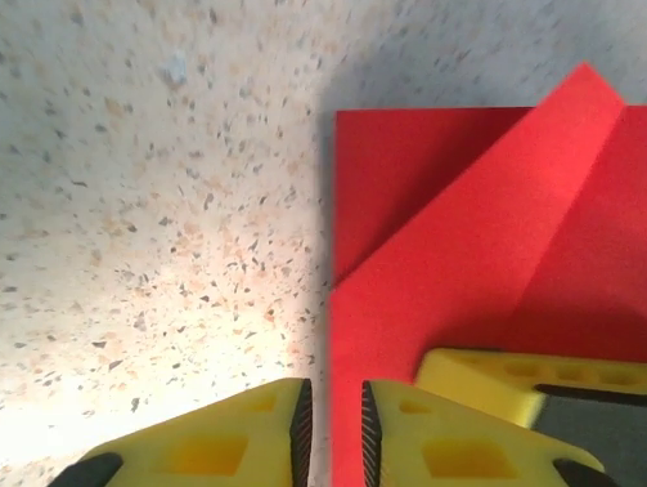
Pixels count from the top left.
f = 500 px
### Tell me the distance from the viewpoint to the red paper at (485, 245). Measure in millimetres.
roughly 144 mm

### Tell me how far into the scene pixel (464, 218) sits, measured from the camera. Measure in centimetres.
roughly 14.2 cm

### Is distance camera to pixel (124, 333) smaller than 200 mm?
yes

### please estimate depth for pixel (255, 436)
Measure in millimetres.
roughly 70 mm

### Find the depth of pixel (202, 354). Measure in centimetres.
roughly 15.6 cm

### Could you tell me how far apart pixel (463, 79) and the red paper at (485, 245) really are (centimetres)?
roughly 8.0 cm

